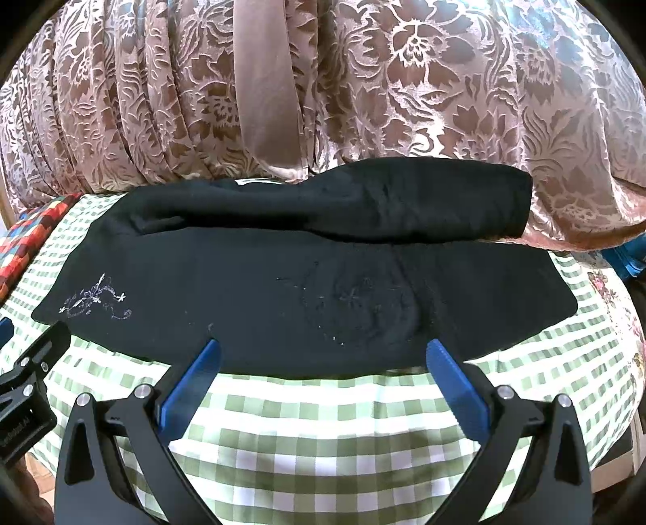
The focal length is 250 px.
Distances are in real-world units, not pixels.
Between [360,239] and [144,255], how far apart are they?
11.12 inches

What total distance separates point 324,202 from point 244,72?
9.78 inches

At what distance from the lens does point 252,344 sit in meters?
0.200

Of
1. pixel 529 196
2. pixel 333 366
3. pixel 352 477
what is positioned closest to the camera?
pixel 352 477

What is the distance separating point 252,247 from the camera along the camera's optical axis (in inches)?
11.24

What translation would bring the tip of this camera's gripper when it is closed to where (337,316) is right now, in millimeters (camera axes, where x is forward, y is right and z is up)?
(96, 13, -6)

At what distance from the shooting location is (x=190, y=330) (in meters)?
0.202

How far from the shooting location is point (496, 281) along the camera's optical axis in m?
0.260

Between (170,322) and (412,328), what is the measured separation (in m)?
0.232

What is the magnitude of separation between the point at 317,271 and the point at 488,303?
0.660 ft

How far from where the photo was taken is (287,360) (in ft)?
0.633

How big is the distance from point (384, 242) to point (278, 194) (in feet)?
0.485

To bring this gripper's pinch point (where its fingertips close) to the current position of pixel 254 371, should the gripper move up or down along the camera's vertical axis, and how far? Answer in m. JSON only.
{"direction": "down", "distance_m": 0.046}

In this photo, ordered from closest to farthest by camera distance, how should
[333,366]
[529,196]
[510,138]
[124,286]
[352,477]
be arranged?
[352,477] < [333,366] < [124,286] < [510,138] < [529,196]

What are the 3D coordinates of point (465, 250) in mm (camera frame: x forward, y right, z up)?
(300, 197, 27)

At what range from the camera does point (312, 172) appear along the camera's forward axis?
42.5 centimetres

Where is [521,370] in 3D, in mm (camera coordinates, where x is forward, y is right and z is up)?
(185, 214, -107)

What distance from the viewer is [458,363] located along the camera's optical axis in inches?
3.33

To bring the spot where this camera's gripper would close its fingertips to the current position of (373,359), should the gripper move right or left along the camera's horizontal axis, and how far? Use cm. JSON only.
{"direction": "right", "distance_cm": 4.2}

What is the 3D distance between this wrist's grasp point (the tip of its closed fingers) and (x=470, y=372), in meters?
0.076

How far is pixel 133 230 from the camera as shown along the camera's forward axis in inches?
12.10

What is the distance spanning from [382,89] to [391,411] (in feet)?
1.310

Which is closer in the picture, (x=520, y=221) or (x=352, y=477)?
(x=352, y=477)

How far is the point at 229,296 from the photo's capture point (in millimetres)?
234

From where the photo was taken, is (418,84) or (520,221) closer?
(418,84)

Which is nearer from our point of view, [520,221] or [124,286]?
[124,286]

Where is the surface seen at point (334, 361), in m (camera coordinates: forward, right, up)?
(0.193, 0.010, -0.074)
